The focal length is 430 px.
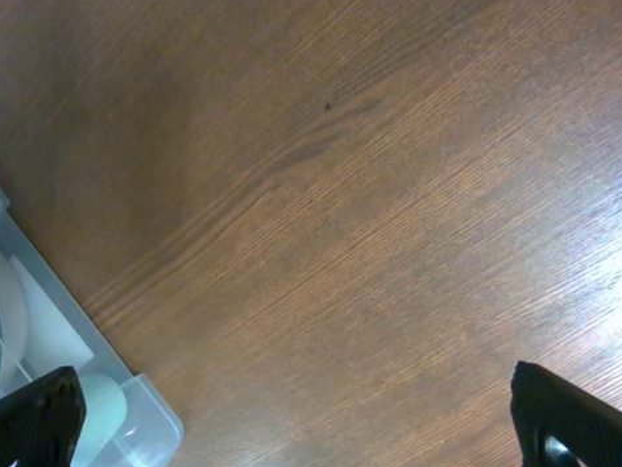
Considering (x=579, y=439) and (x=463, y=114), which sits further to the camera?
(x=463, y=114)

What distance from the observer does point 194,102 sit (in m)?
0.341

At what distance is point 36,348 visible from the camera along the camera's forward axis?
0.402m

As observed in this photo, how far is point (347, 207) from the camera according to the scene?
33.0cm

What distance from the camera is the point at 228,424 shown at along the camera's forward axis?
378mm

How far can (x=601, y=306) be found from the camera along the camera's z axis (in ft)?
1.008

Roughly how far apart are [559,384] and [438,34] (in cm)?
27.7

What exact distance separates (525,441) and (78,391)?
0.098m

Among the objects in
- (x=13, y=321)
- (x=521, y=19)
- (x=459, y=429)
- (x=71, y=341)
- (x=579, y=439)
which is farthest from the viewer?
(x=71, y=341)

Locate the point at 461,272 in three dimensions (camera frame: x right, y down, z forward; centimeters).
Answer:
(11.1, 2.9, 32.1)

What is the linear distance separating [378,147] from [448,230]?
0.261 feet

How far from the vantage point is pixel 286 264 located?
1.136 feet

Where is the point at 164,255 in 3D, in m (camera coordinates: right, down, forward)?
(-0.128, 0.019, 0.366)

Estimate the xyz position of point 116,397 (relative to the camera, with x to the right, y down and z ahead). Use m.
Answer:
(-0.179, 0.151, 0.382)

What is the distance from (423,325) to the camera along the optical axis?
0.332m

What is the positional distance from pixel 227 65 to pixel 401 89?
135 mm

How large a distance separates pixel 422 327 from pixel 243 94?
0.748ft

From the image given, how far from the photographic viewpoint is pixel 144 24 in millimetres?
340

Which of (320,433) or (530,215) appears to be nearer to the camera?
(530,215)

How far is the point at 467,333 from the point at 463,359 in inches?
0.83

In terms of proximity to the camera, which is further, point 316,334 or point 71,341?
point 71,341

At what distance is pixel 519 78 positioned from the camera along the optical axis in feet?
0.969

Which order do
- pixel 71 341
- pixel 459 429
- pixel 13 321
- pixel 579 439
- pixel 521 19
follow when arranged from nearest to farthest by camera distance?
pixel 579 439, pixel 521 19, pixel 459 429, pixel 13 321, pixel 71 341
